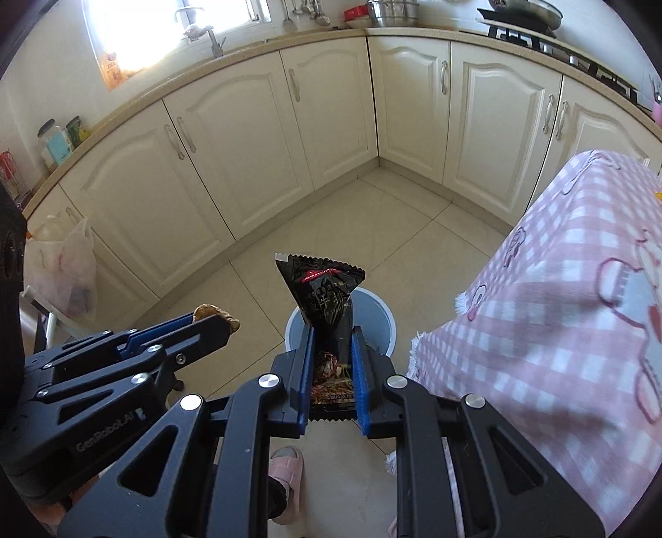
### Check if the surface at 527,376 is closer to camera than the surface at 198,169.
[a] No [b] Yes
[b] Yes

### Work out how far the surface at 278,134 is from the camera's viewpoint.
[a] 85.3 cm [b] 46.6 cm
[a] 85.3 cm

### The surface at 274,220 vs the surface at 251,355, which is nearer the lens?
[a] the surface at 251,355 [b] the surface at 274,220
[a] the surface at 251,355

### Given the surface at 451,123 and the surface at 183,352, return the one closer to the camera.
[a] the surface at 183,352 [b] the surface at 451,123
[a] the surface at 183,352

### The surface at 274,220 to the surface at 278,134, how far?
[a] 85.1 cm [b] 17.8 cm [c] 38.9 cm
[c] 38.9 cm

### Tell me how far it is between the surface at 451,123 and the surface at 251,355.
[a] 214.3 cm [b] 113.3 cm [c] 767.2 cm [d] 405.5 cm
[b] 113.3 cm

